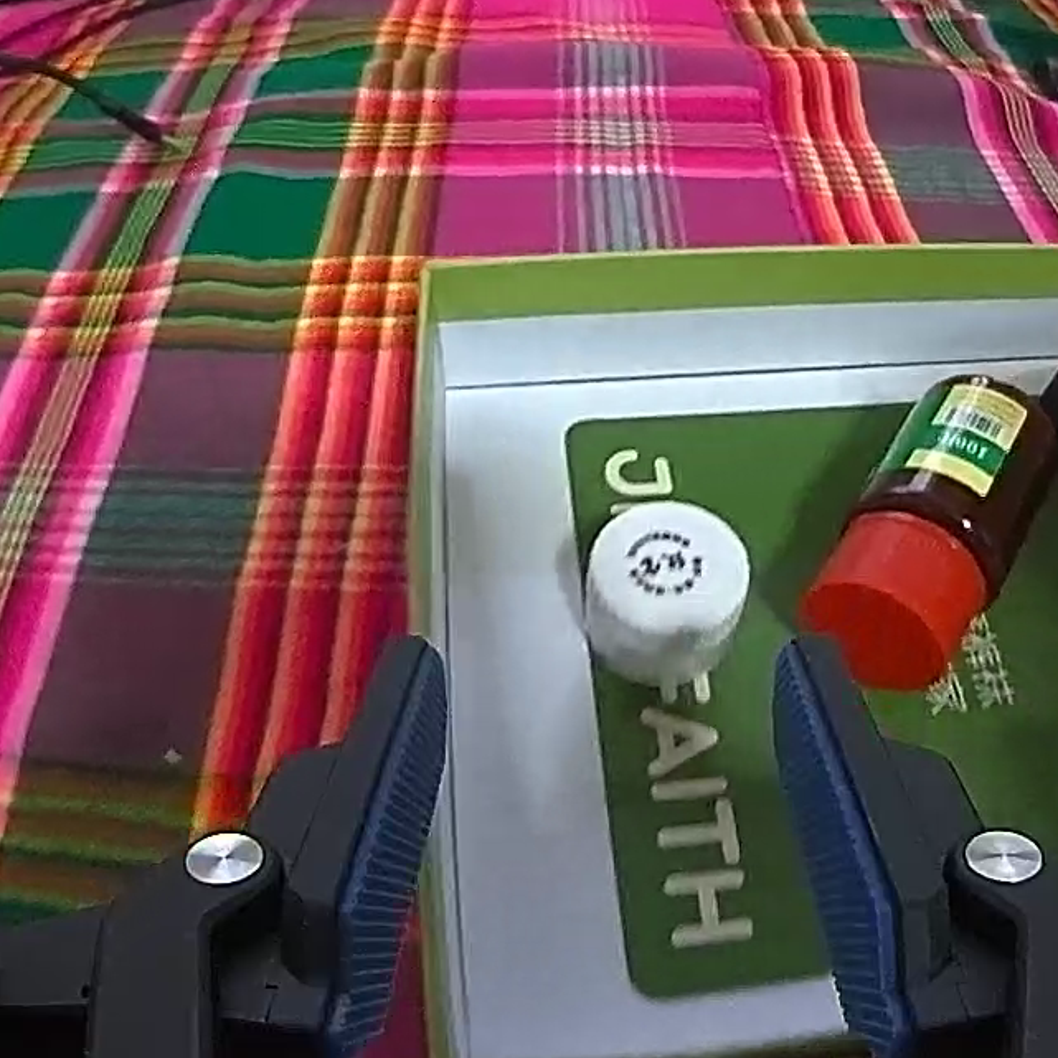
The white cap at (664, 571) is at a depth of 6.5 in.
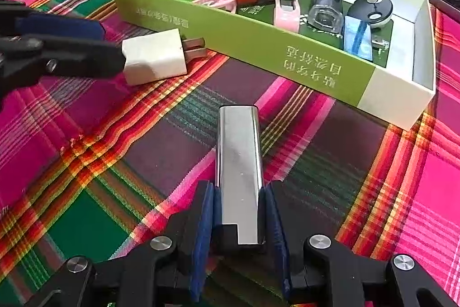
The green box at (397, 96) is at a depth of 5.3 in.
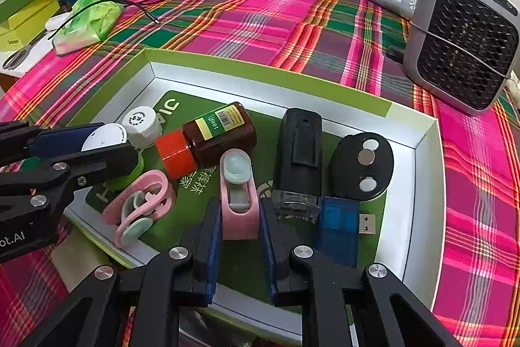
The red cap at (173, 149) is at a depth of 5.2 in.
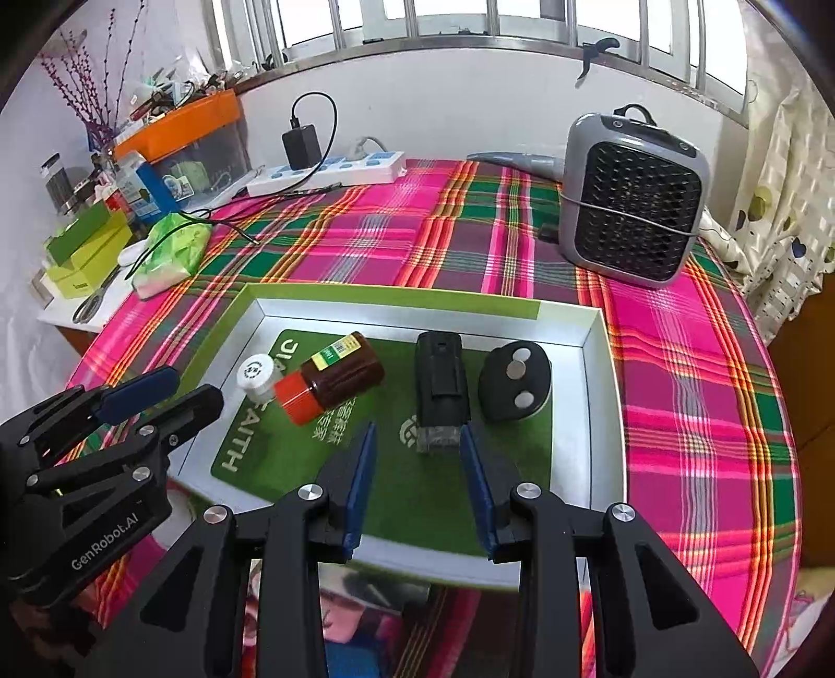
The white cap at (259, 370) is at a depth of 7.0 in.
